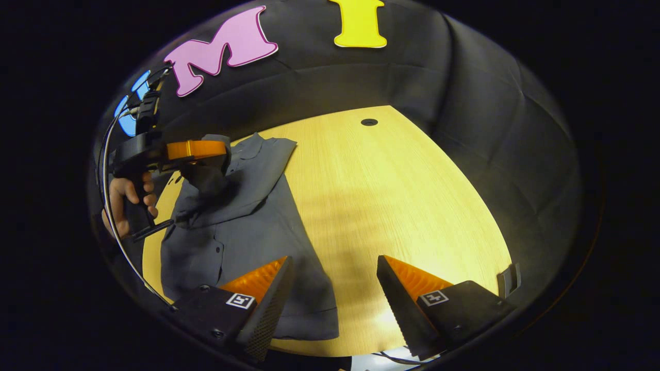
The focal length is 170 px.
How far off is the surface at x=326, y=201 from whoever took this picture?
0.308 m.
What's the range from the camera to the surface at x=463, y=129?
0.394 m from the camera.
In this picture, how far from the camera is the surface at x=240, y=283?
0.086 m from the camera.
